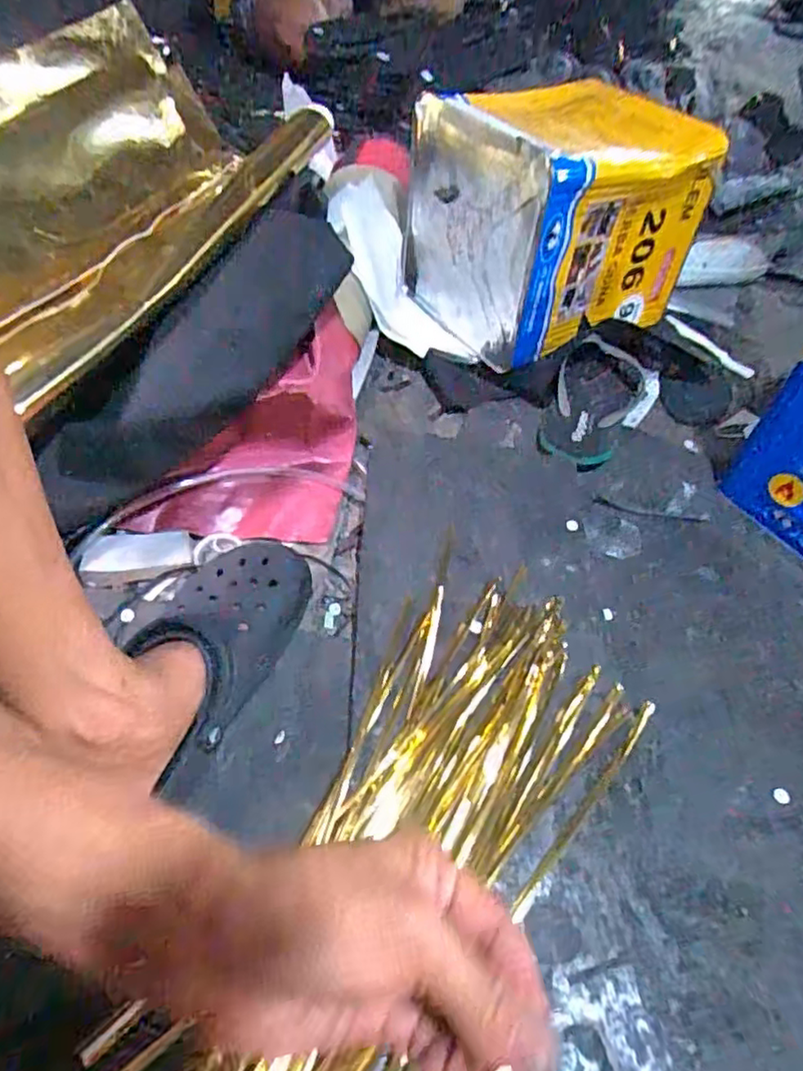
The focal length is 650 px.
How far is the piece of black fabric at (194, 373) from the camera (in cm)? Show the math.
Endpoints: (53, 511), (334, 232)
True span ≈ 39.5 cm
Span in pixels = √((334 − 53)² + (511 − 232)²) = 396 px
Distance from the camera = focal length × true span ÷ span in pixels = 650 × 39.5 ÷ 396 = 64.8 cm
